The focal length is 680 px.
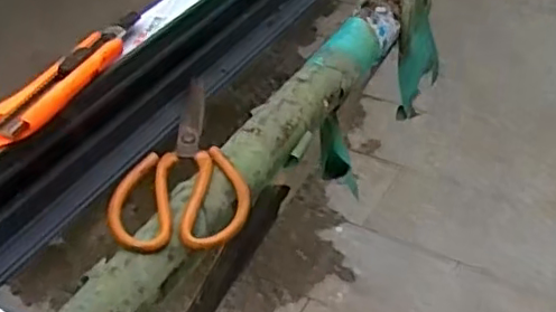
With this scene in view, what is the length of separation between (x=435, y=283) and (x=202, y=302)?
0.671 meters

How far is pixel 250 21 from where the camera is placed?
27.31 inches

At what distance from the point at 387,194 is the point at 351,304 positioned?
45.6 centimetres

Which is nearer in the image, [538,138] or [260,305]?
[260,305]

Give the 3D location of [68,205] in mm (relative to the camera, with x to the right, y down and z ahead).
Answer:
(-163, 39, 540)

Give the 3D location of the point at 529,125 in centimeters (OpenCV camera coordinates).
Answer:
(85.2, -10.3, 228.4)

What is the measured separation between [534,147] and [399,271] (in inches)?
27.83

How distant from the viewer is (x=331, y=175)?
2.657 ft

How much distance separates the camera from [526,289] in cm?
165.7

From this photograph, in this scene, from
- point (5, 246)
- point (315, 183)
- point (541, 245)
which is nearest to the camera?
point (5, 246)

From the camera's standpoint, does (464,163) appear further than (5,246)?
Yes

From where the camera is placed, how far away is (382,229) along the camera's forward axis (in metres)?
1.972

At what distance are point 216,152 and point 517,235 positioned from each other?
1559 mm

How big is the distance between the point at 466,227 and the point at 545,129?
0.535 meters

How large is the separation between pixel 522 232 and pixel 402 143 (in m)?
0.488

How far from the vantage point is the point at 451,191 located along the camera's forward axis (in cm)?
206.7

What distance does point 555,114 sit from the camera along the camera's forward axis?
91.94 inches

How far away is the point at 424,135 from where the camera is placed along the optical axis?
2246 millimetres

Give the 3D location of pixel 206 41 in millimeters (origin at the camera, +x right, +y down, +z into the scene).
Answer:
(-66, -106, 640)

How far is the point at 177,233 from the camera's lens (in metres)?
0.503

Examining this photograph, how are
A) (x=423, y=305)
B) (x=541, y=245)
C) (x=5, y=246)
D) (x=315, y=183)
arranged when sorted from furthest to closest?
(x=315, y=183), (x=541, y=245), (x=423, y=305), (x=5, y=246)

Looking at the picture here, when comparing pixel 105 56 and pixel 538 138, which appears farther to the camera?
pixel 538 138

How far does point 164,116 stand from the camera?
2.024 feet
